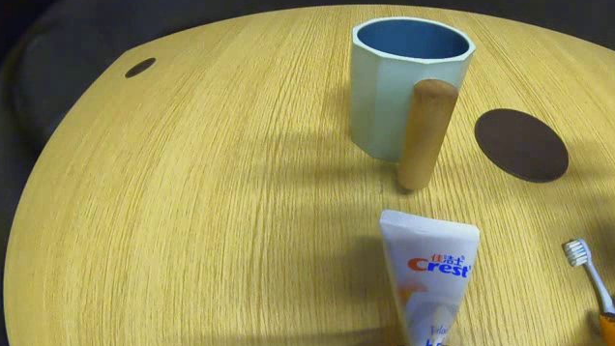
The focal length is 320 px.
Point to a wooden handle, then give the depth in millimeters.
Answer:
(424, 130), 160 millimeters

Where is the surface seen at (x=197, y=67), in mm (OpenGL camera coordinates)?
(-168, 173, -400)

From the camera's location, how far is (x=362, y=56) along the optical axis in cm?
18.2

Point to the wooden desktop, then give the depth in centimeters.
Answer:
(190, 247), 21.6 centimeters

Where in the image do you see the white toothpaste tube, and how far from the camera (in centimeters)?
(429,280), 11.8 centimeters

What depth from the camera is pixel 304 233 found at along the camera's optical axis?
0.206 metres

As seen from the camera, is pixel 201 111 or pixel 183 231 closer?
pixel 183 231

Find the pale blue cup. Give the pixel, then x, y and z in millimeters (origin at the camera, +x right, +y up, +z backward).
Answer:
(403, 88), at (55, 62, -182)

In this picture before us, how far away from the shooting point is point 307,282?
183mm

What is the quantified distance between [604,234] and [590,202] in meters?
0.036

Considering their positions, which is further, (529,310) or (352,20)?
(352,20)

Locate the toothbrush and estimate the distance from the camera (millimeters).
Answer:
(591, 274), 139 millimeters

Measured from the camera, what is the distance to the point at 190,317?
0.181 meters

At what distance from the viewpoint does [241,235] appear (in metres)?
0.214

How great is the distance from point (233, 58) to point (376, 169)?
0.952 ft

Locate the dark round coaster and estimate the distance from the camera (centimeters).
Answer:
(522, 144), 22.9 centimeters

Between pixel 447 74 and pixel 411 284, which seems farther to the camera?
pixel 447 74

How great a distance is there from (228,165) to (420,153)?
15.8cm

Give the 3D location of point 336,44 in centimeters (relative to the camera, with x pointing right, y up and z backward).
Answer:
(2.2, 19.0, -37.6)

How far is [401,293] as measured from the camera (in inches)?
4.67

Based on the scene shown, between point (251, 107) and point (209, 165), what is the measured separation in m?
0.083

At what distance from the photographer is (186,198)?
247mm

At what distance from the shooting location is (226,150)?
0.898ft
